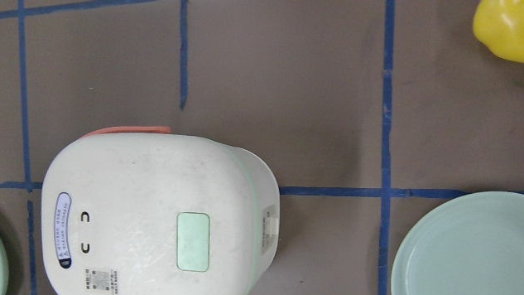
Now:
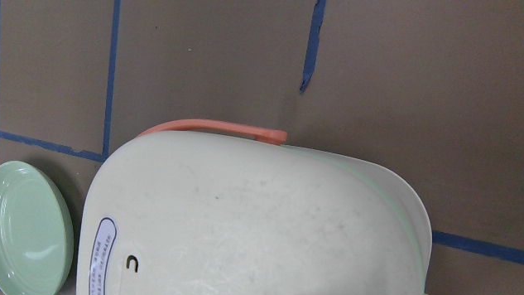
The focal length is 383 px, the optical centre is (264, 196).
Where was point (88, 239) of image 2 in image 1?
[50, 211]
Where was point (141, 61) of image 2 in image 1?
[51, 101]
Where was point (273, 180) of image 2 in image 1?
[164, 147]
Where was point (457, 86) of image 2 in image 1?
[277, 93]
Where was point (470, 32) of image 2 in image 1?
[279, 59]
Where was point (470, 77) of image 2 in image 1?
[284, 86]
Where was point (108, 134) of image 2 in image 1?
[28, 163]
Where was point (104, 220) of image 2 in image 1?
[61, 194]
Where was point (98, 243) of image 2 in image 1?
[58, 210]
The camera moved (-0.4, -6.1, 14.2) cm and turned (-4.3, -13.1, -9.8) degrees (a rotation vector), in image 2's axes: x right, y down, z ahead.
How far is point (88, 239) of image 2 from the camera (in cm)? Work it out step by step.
In image 1: (50, 211)
Lens distortion: small
Without the rotation = (50, 211) rotated by (4.3, 13.1, 9.8) degrees = (156, 156)
Shift in y = 156 − 239 = -83 px
Pixels from centre = 156 − 196 = -40 px
Depth = (focal length × move down − pixels from centre × move ahead) / shift = (383 × (-6.1) − (-40) × 14.2) / (-83) = (-2336.3 − (-568)) / (-83) = -1768.3 / (-83) = 21.3 cm
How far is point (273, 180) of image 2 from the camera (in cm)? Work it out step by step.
In image 1: (164, 147)
Lens distortion: small
Without the rotation = (164, 147) rotated by (4.3, 13.1, 9.8) degrees = (265, 111)
Shift in y = 111 − 180 = -69 px
Pixels from centre = 111 − 196 = -85 px
Depth = (focal length × move down − pixels from centre × move ahead) / shift = (383 × (-6.1) − (-85) × 14.2) / (-69) = (-2336.3 − (-1207)) / (-69) = -1129.3 / (-69) = 16.4 cm
